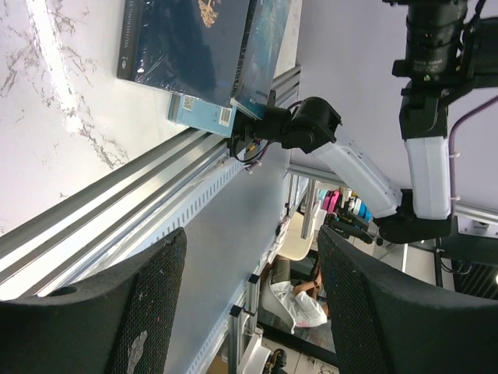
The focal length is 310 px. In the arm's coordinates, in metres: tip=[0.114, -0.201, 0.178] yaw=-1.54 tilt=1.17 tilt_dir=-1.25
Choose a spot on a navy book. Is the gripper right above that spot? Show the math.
Navy book: pixel (182, 46)
Going straight down, the gripper lands at: (18, 156)
Gap right in the image ≈ 0.161 m
Gap up in the image ≈ 0.045 m
Image right, in the arm's axes = (cos(yaw), sin(yaw)) = (cos(-1.54), sin(-1.54)) = (0.031, -1.000)
Image up, in the arm's axes = (-sin(yaw), cos(yaw)) = (1.000, 0.031)
Move = gap right · image right + gap up · image up = 0.161 · (0.031, -1.000) + 0.045 · (1.000, 0.031) = (0.050, -0.160) m
New position = tip + move = (0.114, -0.201) + (0.050, -0.160) = (0.164, -0.361) m
Distance to move = √(0.050² + (-0.160)²) = 0.168 m
Lined up (within 0.02 m)? 0.168 ≥ 0.02, so no
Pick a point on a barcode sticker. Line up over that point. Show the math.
Barcode sticker: pixel (226, 114)
Going straight down, the gripper lands at: (18, 156)
Gap right in the image ≈ 0.274 m
Gap up in the image ≈ -0.068 m (measured parallel to the ground, though from here the point appears above the landing spot)
Image right, in the arm's axes = (cos(yaw), sin(yaw)) = (cos(-1.54), sin(-1.54)) = (0.031, -1.000)
Image up, in the arm's axes = (-sin(yaw), cos(yaw)) = (1.000, 0.031)
Move = gap right · image right + gap up · image up = 0.274 · (0.031, -1.000) + (-0.068) · (1.000, 0.031) = (-0.060, -0.276) m
New position = tip + move = (0.114, -0.201) + (-0.060, -0.276) = (0.054, -0.477) m
Distance to move = √((-0.060)² + (-0.276)²) = 0.282 m
Lined up already (within 0.02 m)? 0.282 ≥ 0.02, so no
